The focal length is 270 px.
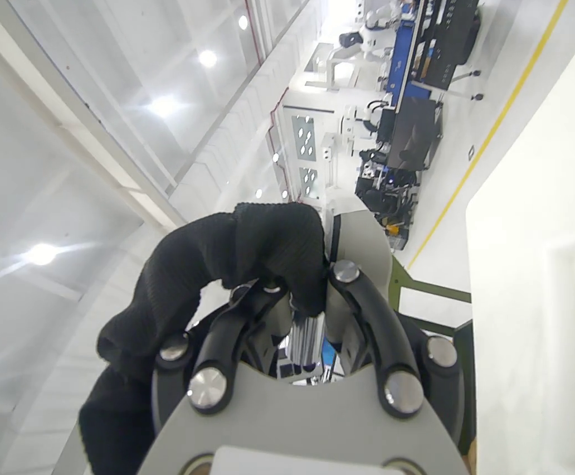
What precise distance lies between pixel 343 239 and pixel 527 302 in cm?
43.6

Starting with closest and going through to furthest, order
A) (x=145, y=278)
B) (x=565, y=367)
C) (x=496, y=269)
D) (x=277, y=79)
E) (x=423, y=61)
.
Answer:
(x=145, y=278), (x=565, y=367), (x=496, y=269), (x=423, y=61), (x=277, y=79)

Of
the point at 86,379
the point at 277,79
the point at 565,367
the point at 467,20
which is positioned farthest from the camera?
the point at 277,79

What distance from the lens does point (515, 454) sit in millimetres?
346

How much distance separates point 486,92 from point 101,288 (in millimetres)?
4955

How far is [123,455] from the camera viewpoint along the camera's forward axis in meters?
0.072

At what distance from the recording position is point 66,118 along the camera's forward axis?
246.8 cm

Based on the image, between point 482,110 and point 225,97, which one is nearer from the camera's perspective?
point 482,110

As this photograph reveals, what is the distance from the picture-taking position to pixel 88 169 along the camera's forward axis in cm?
308.9

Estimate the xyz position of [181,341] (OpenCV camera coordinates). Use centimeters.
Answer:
(-3.0, 3.0, 8.1)

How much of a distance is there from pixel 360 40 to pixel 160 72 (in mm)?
2538

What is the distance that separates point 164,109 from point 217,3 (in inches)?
71.03

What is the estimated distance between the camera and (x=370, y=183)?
409.7 centimetres

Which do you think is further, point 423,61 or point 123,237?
point 123,237

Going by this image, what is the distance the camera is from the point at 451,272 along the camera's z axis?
2.419 m

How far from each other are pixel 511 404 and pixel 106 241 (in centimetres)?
427.6

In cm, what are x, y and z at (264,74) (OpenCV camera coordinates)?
(-35.1, -280.5, 426.7)

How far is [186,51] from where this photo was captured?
3389mm

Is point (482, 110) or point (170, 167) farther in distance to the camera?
point (170, 167)

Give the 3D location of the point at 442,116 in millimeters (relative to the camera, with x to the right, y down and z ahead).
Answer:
(2156, -1654, 3352)

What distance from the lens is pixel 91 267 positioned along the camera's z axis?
3588 millimetres

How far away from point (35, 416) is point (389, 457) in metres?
4.957

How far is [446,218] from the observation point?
273.4 centimetres
